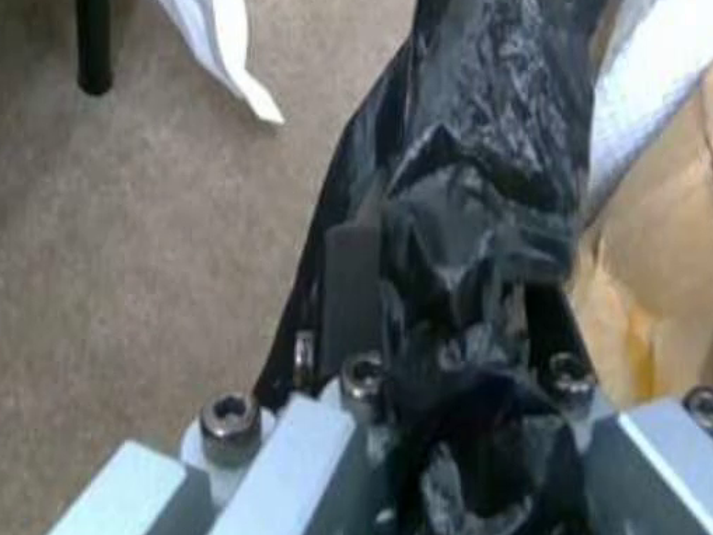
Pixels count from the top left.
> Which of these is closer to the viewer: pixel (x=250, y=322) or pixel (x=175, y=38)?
Pixel (x=250, y=322) is closer to the camera.
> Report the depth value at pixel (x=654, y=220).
The depth is 18.3 centimetres.
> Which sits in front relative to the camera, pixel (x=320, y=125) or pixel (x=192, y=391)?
The closer one is pixel (x=192, y=391).
